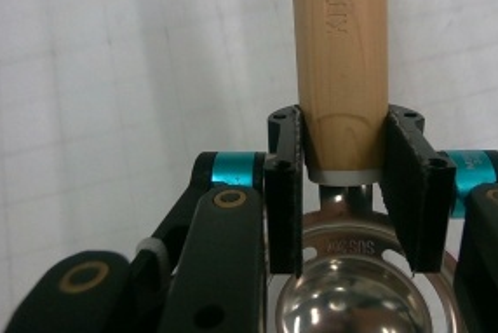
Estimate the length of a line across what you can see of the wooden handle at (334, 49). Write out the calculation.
Actual size ≈ 2.3 cm
Edge pixels: (296, 50), (385, 49)
Size in the image = √((385 − 296)² + (50 − 49)²) = 89 px
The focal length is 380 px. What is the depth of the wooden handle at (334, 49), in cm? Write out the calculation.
Depth = focal length × actual size / size in the image = 380 × 2.3 / 89 = 9.8 cm
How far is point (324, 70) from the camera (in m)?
0.095
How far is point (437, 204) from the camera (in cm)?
7.3
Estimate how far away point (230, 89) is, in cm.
15.4
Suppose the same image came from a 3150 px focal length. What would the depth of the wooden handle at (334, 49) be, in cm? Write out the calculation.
Depth = focal length × actual size / size in the image = 3150 × 2.3 / 89 = 81.4 cm
